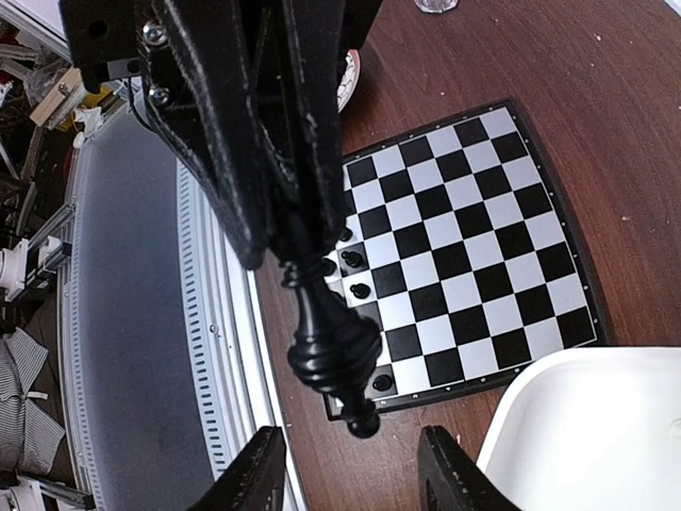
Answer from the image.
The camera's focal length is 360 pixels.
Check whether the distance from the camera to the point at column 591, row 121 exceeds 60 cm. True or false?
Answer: False.
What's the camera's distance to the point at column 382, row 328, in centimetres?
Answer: 34.1
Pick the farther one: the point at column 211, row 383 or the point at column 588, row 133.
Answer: point at column 211, row 383
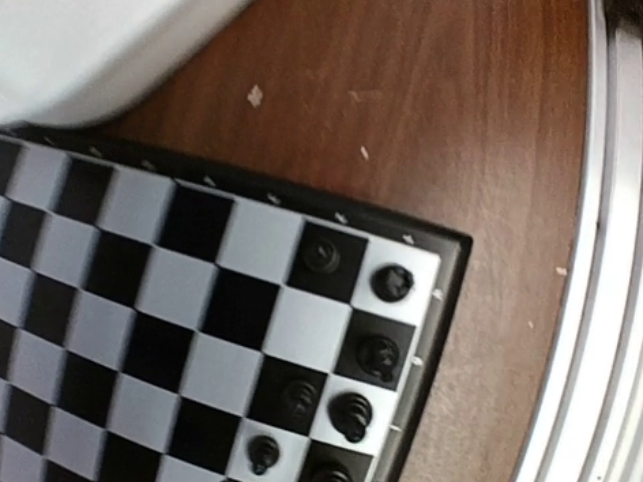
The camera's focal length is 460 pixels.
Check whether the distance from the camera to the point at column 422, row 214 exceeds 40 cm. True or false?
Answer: False.
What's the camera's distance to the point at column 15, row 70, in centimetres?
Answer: 23.0
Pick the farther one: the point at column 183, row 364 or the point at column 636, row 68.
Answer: point at column 636, row 68
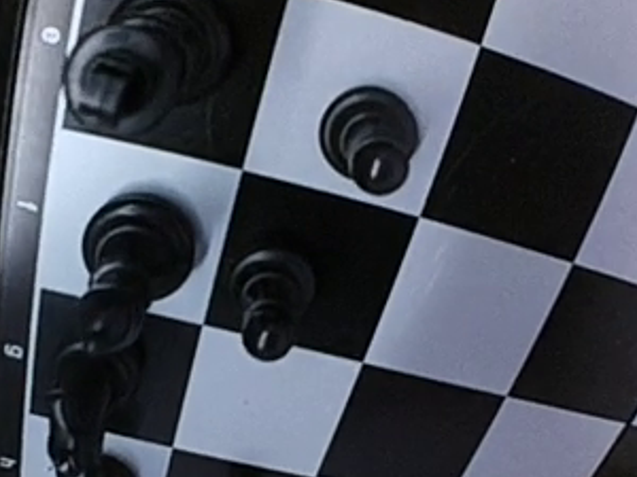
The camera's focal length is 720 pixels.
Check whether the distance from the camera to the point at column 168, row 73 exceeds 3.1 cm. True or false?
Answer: True.
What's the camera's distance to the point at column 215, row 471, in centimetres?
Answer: 14.7
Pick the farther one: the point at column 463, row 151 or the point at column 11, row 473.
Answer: point at column 11, row 473
